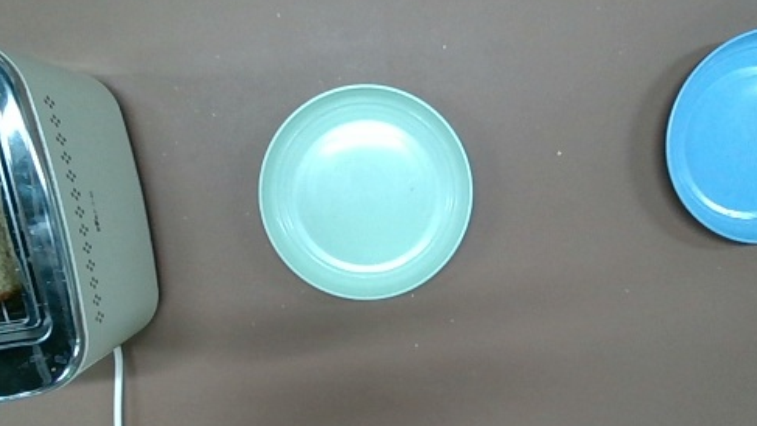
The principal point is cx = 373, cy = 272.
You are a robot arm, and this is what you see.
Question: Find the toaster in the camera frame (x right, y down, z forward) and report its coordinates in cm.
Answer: (-22.6, -10.2, 41.7)

